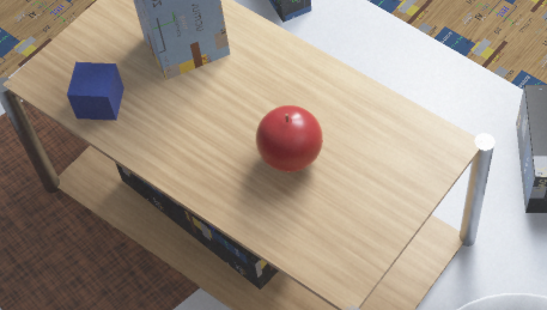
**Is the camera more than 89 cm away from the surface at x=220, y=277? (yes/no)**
Yes

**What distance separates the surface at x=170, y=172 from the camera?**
That's 96.4 cm.

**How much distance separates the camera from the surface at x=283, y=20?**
Around 131.0 cm.

